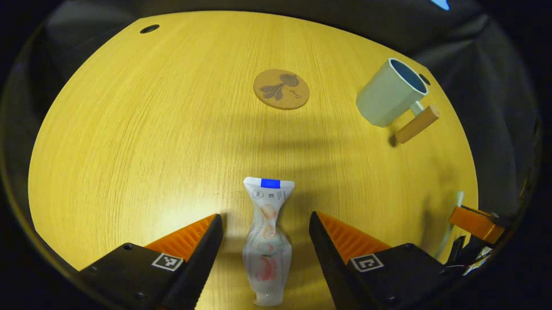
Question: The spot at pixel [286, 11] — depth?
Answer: approximately 362 mm

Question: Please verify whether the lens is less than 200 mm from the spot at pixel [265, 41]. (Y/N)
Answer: N

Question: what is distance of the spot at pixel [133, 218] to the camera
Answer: approximately 147 mm

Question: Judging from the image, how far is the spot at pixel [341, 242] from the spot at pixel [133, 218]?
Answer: approximately 209 mm

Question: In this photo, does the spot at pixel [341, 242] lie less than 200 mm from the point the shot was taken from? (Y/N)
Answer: Y

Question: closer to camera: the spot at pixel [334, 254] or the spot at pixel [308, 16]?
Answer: the spot at pixel [334, 254]

